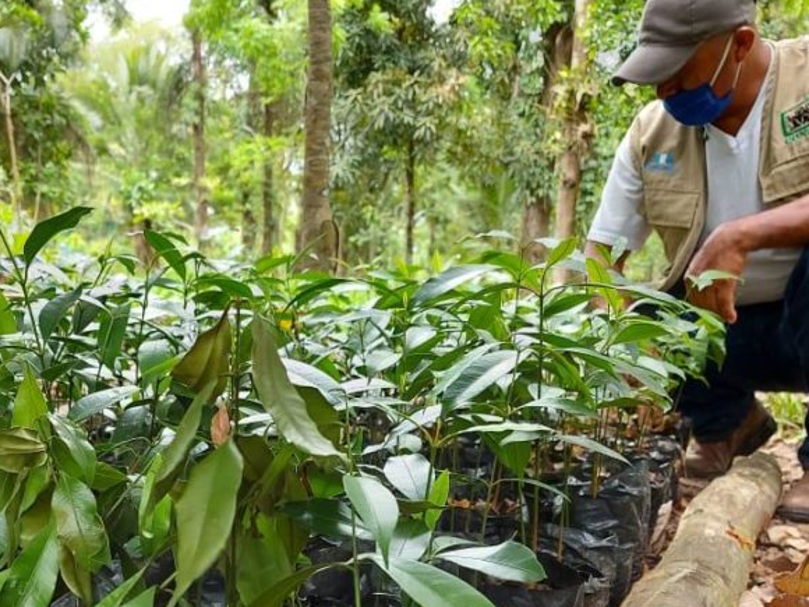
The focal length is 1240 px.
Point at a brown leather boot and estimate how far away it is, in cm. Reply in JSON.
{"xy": [731, 445], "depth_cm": 238.0}
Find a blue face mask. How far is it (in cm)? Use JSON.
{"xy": [703, 98], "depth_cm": 198.3}
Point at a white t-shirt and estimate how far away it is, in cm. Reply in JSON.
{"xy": [741, 166], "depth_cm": 205.6}
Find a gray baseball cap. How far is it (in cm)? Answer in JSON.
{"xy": [685, 21], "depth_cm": 189.0}
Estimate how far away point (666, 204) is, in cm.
215.8
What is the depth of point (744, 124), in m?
2.032
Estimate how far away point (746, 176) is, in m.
2.058
